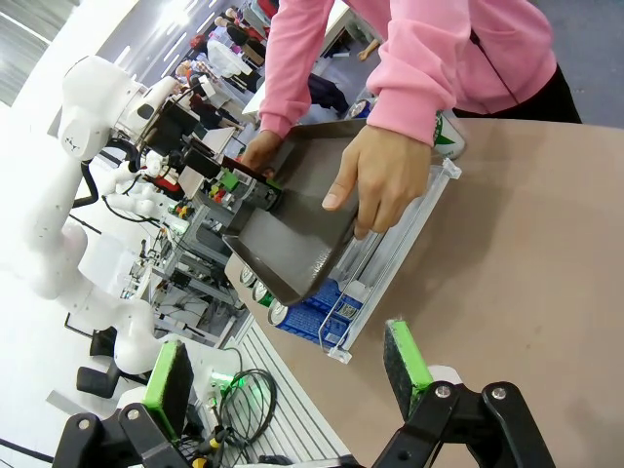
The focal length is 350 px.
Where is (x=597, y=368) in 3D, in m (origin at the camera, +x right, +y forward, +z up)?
(0.302, 0.271, -0.133)

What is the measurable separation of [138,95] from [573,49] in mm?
2227

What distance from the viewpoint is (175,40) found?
4.156 m

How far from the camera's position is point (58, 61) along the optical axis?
3.214 meters

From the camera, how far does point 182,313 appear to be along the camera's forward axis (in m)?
3.476

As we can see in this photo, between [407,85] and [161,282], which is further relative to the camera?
[161,282]

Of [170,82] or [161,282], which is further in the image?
[161,282]

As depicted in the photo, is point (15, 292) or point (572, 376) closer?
point (572, 376)

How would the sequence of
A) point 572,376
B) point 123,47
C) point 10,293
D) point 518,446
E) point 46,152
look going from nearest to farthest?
point 518,446 → point 572,376 → point 10,293 → point 46,152 → point 123,47

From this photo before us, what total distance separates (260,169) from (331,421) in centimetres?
50.8

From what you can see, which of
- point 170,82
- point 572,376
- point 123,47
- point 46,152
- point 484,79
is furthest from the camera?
point 123,47

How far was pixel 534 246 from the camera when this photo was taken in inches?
15.82

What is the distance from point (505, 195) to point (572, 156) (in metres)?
0.123

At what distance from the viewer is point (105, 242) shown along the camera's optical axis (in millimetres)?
2745

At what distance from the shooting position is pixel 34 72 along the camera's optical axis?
3078mm

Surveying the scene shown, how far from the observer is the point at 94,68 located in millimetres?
439

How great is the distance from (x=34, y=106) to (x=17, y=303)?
8.038ft

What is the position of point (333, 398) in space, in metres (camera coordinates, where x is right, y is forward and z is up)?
(0.035, 0.544, -0.256)

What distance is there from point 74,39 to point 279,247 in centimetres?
472.2

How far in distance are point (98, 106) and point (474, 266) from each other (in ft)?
2.022

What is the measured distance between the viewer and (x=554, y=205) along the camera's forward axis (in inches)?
15.76

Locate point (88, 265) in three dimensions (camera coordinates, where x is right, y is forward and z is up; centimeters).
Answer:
(-193.9, 263.3, -20.3)

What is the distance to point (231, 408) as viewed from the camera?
97.8 centimetres
